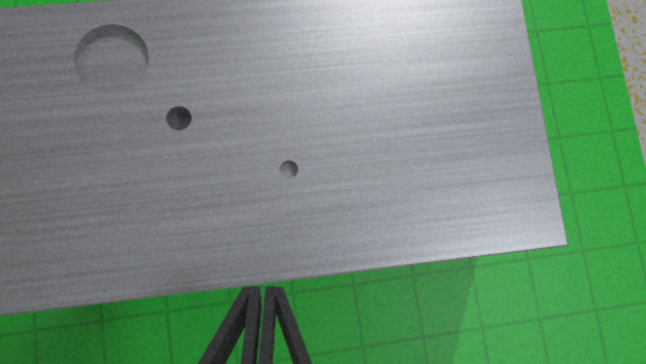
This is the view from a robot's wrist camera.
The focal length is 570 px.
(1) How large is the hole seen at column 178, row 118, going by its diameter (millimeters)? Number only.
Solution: 7
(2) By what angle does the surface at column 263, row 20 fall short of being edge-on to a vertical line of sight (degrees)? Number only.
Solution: 90
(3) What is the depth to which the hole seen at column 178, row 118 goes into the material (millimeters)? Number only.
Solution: 9
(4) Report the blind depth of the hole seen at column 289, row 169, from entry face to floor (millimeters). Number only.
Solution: 3
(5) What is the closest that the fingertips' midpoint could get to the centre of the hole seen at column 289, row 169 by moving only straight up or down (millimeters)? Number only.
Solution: 34
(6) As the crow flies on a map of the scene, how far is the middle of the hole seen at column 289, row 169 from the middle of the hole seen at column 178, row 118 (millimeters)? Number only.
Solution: 33
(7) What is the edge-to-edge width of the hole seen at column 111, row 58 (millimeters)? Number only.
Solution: 20
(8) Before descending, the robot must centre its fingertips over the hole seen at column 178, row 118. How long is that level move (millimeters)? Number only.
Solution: 53
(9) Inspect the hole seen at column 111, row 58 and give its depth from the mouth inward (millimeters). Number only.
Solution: 4
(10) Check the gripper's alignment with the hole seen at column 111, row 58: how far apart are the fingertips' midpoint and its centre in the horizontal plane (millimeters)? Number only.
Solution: 77
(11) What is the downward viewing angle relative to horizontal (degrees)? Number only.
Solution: 79
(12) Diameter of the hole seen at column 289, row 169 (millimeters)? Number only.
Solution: 5
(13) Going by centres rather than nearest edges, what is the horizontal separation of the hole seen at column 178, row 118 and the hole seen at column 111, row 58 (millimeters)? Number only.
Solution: 25
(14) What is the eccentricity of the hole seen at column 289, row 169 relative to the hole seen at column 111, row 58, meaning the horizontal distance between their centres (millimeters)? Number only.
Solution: 58
